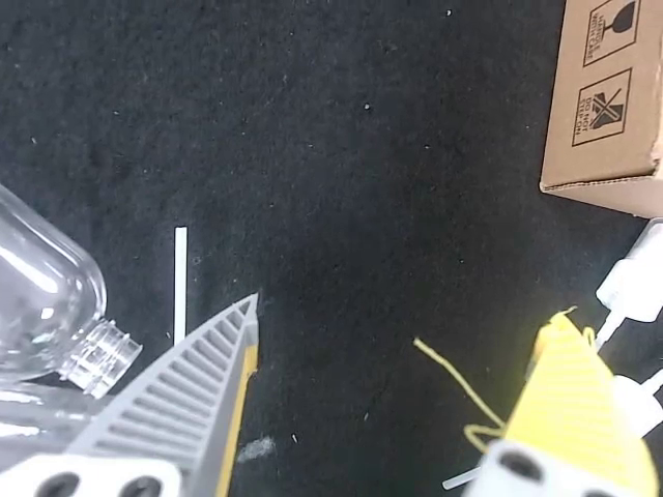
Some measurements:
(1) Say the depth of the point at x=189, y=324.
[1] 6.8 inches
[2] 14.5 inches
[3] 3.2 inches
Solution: 1
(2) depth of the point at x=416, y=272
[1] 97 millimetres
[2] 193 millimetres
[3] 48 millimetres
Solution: 2
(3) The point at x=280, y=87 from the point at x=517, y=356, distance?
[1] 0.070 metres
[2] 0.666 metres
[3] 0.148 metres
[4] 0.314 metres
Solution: 3
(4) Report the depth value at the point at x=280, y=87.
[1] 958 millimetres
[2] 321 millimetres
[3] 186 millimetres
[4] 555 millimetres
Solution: 3
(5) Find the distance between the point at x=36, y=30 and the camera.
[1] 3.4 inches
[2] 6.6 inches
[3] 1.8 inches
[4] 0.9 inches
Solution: 2
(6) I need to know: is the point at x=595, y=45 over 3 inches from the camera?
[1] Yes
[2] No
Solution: 1
